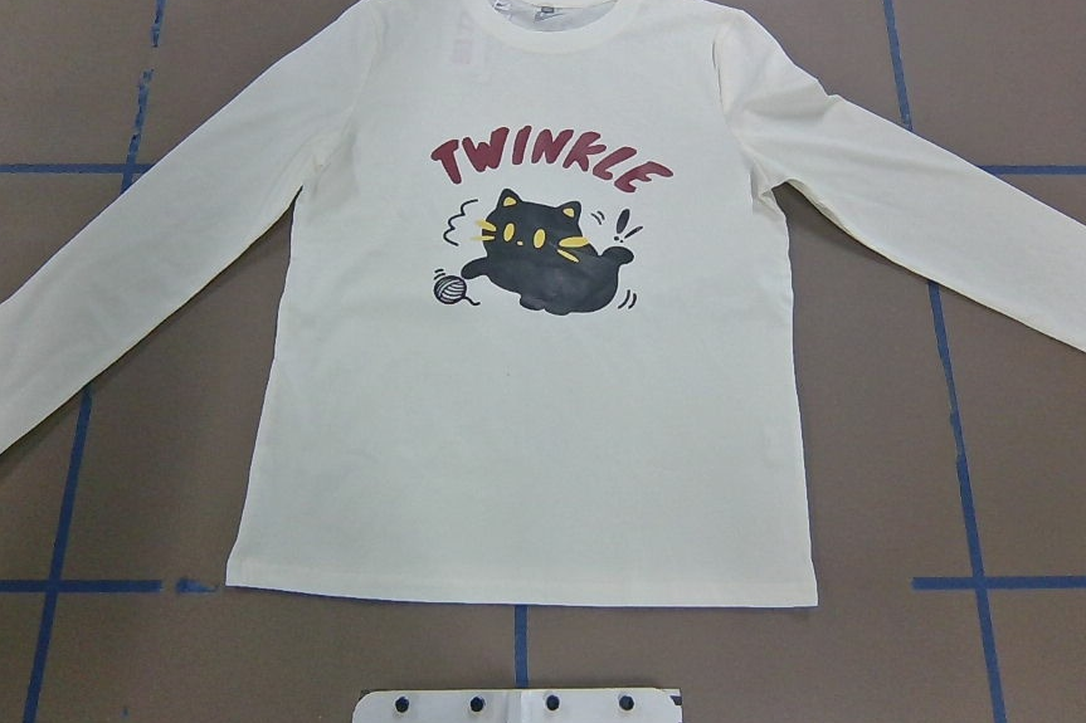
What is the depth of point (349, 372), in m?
0.820
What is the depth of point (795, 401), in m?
0.811
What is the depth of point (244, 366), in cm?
82.2
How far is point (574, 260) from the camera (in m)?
0.858
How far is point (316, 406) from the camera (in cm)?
80.4
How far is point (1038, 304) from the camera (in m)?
0.851
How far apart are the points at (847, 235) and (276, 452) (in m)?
0.580
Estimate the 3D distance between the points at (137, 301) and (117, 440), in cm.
13.2
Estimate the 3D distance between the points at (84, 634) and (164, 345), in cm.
25.3
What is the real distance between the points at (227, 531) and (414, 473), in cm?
16.8
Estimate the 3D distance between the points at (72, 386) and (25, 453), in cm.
6.8
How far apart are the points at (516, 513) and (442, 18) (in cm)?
53.3
